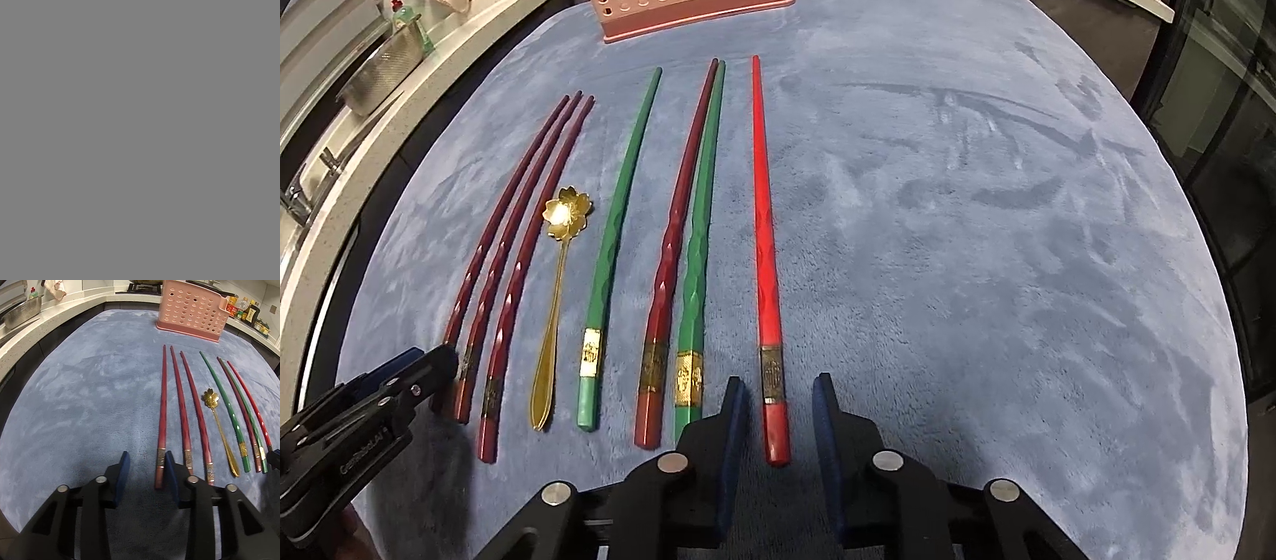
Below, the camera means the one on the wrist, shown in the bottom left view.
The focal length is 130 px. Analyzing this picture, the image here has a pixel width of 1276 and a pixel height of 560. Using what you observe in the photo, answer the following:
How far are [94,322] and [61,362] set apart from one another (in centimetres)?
20.9

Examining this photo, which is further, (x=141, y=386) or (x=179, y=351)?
(x=179, y=351)

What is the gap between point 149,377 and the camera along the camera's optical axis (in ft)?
0.585

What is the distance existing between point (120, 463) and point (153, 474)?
0.037 metres

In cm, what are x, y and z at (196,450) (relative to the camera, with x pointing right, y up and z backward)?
(6.0, -3.2, -12.9)

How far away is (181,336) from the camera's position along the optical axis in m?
0.267

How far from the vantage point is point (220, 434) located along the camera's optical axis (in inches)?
5.48

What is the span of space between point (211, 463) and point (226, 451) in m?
0.030

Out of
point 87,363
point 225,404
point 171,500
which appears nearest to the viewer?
point 171,500

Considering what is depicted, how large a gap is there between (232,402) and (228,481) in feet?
0.392

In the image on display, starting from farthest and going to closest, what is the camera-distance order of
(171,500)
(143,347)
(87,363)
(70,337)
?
(70,337) > (143,347) > (87,363) > (171,500)

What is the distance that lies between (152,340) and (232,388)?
0.185 m

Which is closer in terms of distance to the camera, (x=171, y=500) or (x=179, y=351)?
(x=171, y=500)

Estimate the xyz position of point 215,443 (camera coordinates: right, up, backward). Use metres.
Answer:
(0.086, -0.027, -0.133)

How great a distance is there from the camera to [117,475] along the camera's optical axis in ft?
0.272

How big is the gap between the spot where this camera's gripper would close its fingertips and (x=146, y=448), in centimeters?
0.7

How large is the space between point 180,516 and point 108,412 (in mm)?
132

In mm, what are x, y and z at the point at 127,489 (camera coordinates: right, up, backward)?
(-11, -63, -108)

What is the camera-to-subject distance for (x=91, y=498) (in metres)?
0.059

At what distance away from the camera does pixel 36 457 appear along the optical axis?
0.114 metres

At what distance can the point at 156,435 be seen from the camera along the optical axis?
136 millimetres

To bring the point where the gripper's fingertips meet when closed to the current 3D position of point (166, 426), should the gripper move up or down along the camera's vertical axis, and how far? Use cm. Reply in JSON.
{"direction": "up", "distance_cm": 2.8}

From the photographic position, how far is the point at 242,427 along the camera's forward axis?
0.146 metres

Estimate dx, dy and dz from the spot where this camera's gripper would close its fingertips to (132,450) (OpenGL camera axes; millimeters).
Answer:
(-13, 5, 4)

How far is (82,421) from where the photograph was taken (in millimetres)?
139

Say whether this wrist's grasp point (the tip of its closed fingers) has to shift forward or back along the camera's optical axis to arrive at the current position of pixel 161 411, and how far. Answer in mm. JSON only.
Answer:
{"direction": "forward", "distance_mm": 20}
